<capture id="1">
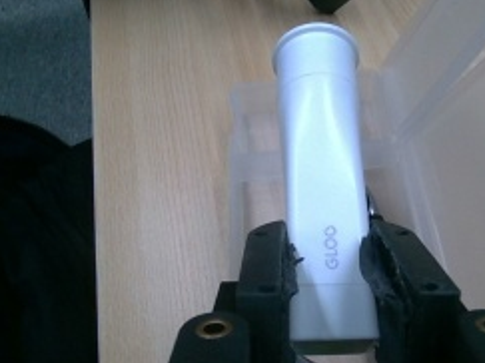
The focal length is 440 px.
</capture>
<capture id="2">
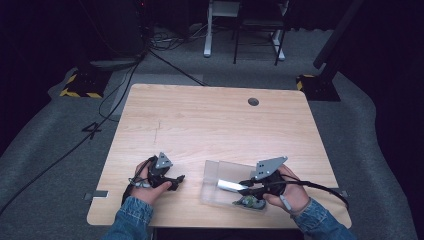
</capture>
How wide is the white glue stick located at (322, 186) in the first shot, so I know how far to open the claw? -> 20 mm
